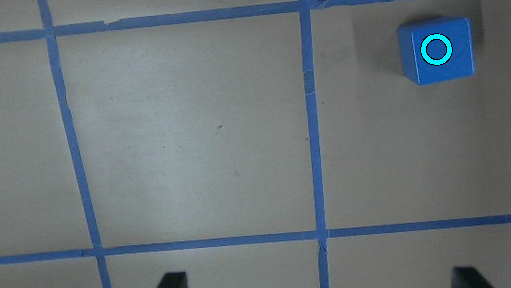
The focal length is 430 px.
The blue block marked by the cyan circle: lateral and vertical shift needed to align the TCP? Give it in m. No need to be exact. Right: 0.11 metres; up: 0.10 metres
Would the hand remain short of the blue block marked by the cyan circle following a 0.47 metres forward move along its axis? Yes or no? No
